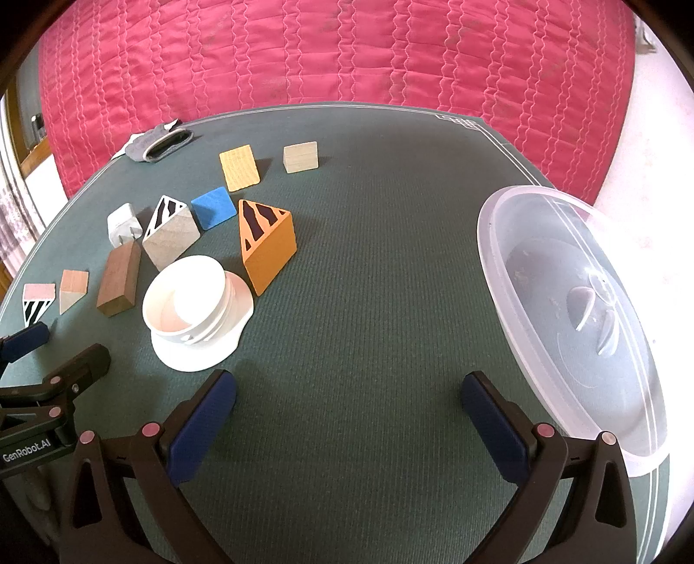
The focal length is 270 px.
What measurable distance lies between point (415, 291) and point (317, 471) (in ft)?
0.337

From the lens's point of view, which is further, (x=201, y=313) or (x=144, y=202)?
(x=144, y=202)

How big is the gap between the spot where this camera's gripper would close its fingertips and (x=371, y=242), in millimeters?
80

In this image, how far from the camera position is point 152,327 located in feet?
0.328

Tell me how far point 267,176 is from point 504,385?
0.242 metres

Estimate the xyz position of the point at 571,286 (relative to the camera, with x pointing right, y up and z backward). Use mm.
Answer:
(165, 5, -146)

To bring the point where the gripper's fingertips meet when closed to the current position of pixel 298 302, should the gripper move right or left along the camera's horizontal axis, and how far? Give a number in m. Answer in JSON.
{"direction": "left", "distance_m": 0.027}

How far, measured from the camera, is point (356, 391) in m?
0.110

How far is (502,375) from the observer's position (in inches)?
4.43

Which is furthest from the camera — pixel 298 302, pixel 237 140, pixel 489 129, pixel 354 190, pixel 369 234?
pixel 489 129

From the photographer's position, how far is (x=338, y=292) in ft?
0.469

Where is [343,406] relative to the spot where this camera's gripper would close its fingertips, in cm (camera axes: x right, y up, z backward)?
(-0.3, -1.1, 2.3)

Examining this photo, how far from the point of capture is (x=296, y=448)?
0.094 meters

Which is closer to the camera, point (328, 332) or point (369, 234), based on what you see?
point (328, 332)

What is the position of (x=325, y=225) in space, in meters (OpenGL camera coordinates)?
(-0.015, 0.046, -0.177)

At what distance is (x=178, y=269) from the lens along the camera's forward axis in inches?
4.88

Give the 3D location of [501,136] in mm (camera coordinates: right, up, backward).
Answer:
(264, 269, -346)

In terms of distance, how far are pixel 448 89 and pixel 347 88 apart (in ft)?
0.655

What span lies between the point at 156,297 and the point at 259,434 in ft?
0.286

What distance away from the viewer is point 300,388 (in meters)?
0.111

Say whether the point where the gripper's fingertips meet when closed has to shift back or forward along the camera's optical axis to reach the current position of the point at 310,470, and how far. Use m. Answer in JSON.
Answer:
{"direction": "back", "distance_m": 0.040}

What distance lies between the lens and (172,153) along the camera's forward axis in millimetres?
292

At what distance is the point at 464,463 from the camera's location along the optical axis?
8.9 centimetres

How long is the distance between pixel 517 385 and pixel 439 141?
30.9cm

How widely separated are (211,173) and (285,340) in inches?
8.57

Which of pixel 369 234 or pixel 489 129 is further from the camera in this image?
pixel 489 129

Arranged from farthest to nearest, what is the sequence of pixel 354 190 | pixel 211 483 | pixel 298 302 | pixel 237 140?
pixel 237 140 > pixel 354 190 > pixel 298 302 > pixel 211 483
